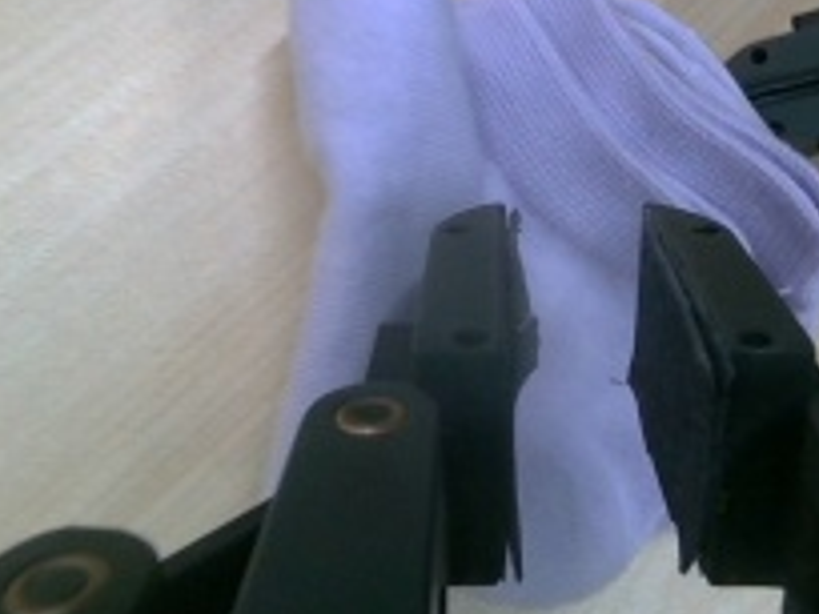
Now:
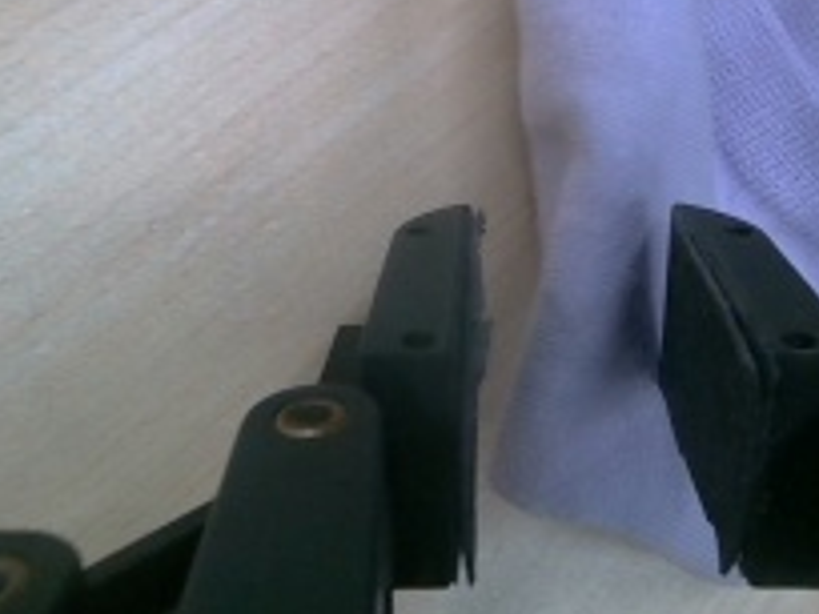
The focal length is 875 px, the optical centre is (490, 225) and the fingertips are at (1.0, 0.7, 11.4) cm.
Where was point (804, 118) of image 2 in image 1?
[583, 144]
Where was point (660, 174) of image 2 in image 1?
[408, 208]
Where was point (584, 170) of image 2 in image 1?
[332, 210]
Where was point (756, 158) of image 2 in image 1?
[542, 185]
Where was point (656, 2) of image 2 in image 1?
[399, 43]
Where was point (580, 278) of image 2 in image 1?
[328, 314]
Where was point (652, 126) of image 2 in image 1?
[399, 162]
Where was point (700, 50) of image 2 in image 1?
[457, 86]
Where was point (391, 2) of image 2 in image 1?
[188, 59]
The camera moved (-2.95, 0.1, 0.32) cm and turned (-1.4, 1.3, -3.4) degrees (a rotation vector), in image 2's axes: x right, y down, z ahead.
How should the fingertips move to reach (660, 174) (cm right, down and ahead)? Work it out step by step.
In image 1: (408, 208)
Lens distortion: small
Corrected for the turn = (408, 208) rotated by (1.4, -1.3, 3.4) degrees = (390, 181)
Shift in x = 390 - 660 = -270 px
Pixels from centre = 390 - 490 = -100 px
Depth = (focal length * move right - pixels from centre * move ahead) / shift = (875 * (-2.95) - (-100) * 0.32) / (-270) = (-2581.25 - (-32)) / (-270) = -2549.25 / (-270) = 9.4 cm
Right of the camera = (x - centre x) * depth / focal length = (660 - 490) * 9.4 / 875 = 1.8 cm
Down from the camera = (y - centre y) * depth / focal length = (174 - 225) * 9.4 / 875 = -0.5 cm
Offset = (right, down, depth) - fingertips = (1.8, -0.5, 9.4) - (1.0, 0.7, 11.4) = (0.8, -1.2, -2.0) cm
If I closed now, would that point be between the fingertips? no
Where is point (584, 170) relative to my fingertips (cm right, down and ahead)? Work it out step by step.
In image 1: (332, 210)
Lens distortion: small
Corrected for the turn = (332, 210) rotated by (1.4, -1.3, 3.4) degrees = (313, 179)
Shift in x = 313 - 584 = -271 px
Pixels from centre = 313 - 490 = -177 px
Depth = (focal length * move right - pixels from centre * move ahead) / shift = (875 * (-2.95) - (-177) * 0.32) / (-271) = (-2581.25 - (-56.64)) / (-271) = -2524.61 / (-271) = 9.3 cm
Right of the camera = (x - centre x) * depth / focal length = (584 - 490) * 9.3 / 875 = 1.0 cm
Down from the camera = (y - centre y) * depth / focal length = (170 - 225) * 9.3 / 875 = -0.6 cm
Offset = (right, down, depth) - fingertips = (1.0, -0.6, 9.3) - (1.0, 0.7, 11.4) = (0.0, -1.3, -2.1) cm
If I closed now, would that point be between the fingertips? no
